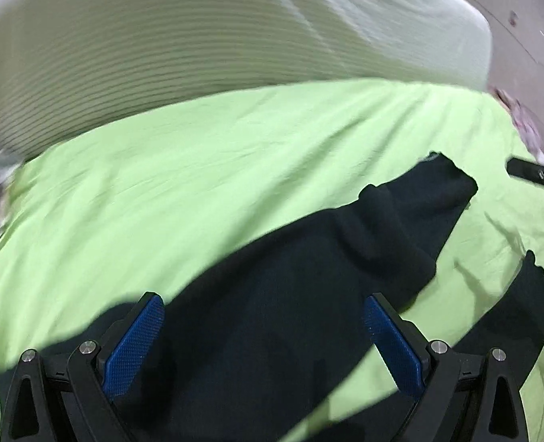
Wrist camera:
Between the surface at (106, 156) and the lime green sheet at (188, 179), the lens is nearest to the lime green sheet at (188, 179).
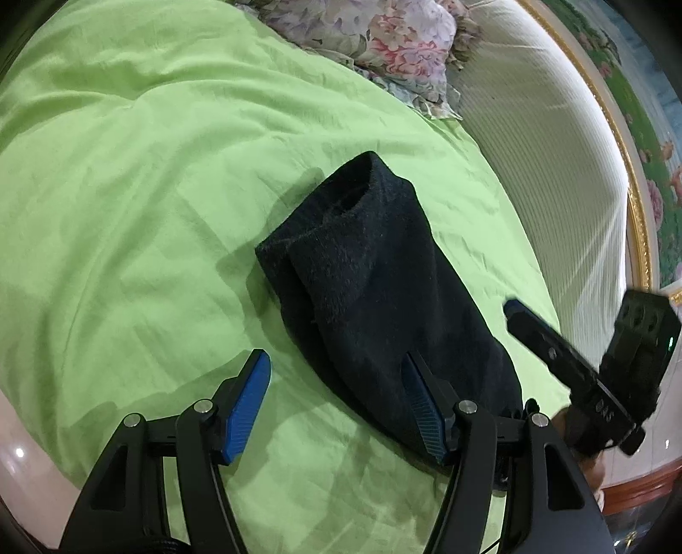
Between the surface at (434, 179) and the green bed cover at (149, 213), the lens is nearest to the green bed cover at (149, 213).
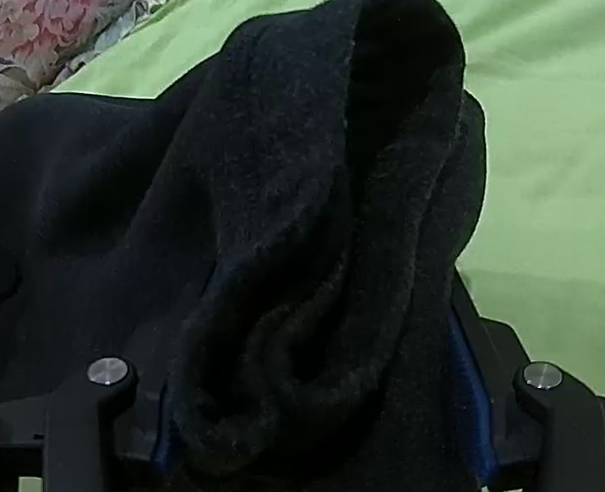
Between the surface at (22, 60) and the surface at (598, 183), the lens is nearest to the surface at (598, 183).
